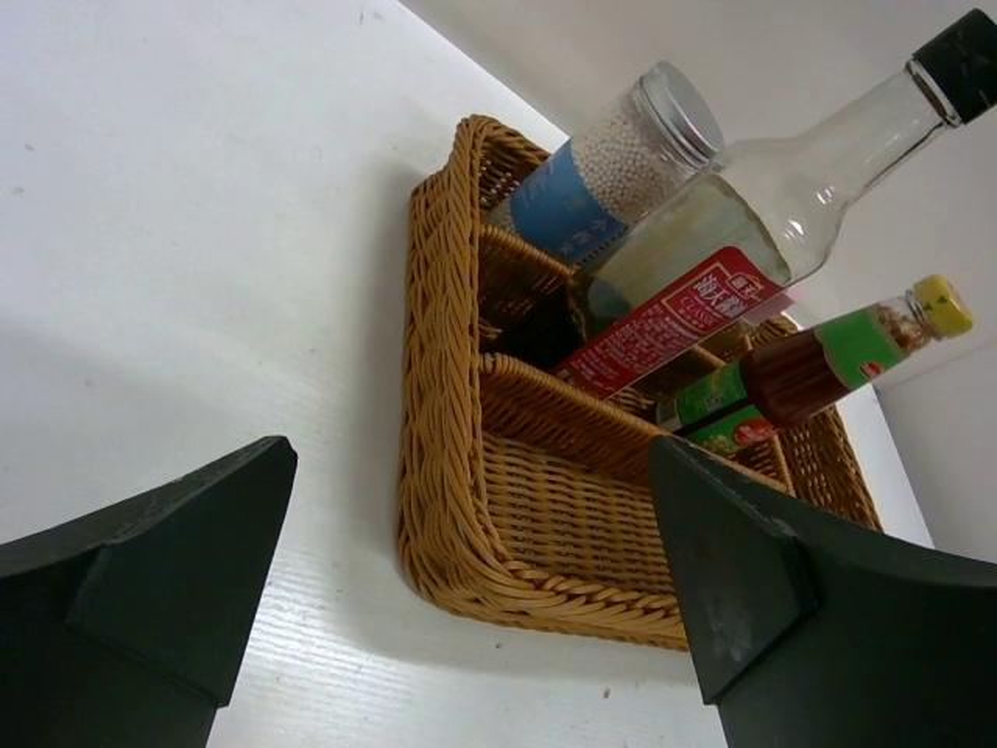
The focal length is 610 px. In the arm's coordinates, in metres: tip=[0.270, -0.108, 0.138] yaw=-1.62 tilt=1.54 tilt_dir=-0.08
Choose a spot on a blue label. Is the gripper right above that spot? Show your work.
Blue label: at (558, 217)
Where the gripper would land: (268, 584)
Offset right in the image ~ 0.088 m
Offset up in the image ~ 0.199 m
Image right, in the arm's axes = (cos(yaw), sin(yaw)) = (cos(-1.62), sin(-1.62)) = (-0.049, -0.999)
Image up, in the arm's axes = (-sin(yaw), cos(yaw)) = (0.999, -0.049)
Move = offset right * image right + offset up * image up = 0.088 * (-0.049, -0.999) + 0.199 * (0.999, -0.049) = (0.194, -0.098) m
Goal = tip + move = (0.270, -0.108) + (0.194, -0.098) = (0.464, -0.206) m
Distance to move = sqrt(0.194**2 + (-0.098)**2) = 0.217 m
Lined up (within 0.02 m)? 0.217 >= 0.02, so no
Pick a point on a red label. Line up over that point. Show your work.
Red label: at (725, 284)
Where the gripper would land: (268, 584)
Offset right in the image ~ 0.109 m
Offset up in the image ~ 0.105 m
Image right, in the arm's axes = (cos(yaw), sin(yaw)) = (cos(-1.62), sin(-1.62)) = (-0.049, -0.999)
Image up, in the arm's axes = (-sin(yaw), cos(yaw)) = (0.999, -0.049)
Move = offset right * image right + offset up * image up = 0.109 * (-0.049, -0.999) + 0.105 * (0.999, -0.049) = (0.100, -0.114) m
Goal = tip + move = (0.270, -0.108) + (0.100, -0.114) = (0.370, -0.222) m
Distance to move = sqrt(0.100**2 + (-0.114)**2) = 0.152 m
Lined up before moving (within 0.02 m)? 0.152 >= 0.02, so no
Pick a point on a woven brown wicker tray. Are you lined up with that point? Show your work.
Woven brown wicker tray: at (527, 529)
Where the gripper would land: (268, 584)
Offset right in the image ~ 0.122 m
Offset up in the image ~ 0.050 m
Image right, in the arm's axes = (cos(yaw), sin(yaw)) = (cos(-1.62), sin(-1.62)) = (-0.049, -0.999)
Image up, in the arm's axes = (-sin(yaw), cos(yaw)) = (0.999, -0.049)
Move = offset right * image right + offset up * image up = 0.122 * (-0.049, -0.999) + 0.050 * (0.999, -0.049) = (0.044, -0.124) m
Goal = tip + move = (0.270, -0.108) + (0.044, -0.124) = (0.314, -0.232) m
Distance to move = sqrt(0.044**2 + (-0.124)**2) = 0.132 m
Lined up (within 0.02 m)? 0.132 >= 0.02, so no
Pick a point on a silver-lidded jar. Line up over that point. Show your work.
Silver-lidded jar: at (656, 136)
Where the gripper would land: (268, 584)
Offset right in the image ~ 0.091 m
Offset up in the image ~ 0.199 m
Image right, in the arm's axes = (cos(yaw), sin(yaw)) = (cos(-1.62), sin(-1.62)) = (-0.049, -0.999)
Image up, in the arm's axes = (-sin(yaw), cos(yaw)) = (0.999, -0.049)
Move = offset right * image right + offset up * image up = 0.091 * (-0.049, -0.999) + 0.199 * (0.999, -0.049) = (0.194, -0.101) m
Goal = tip + move = (0.270, -0.108) + (0.194, -0.101) = (0.464, -0.209) m
Distance to move = sqrt(0.194**2 + (-0.101)**2) = 0.219 m
Lined up before moving (within 0.02 m)? 0.219 >= 0.02, so no
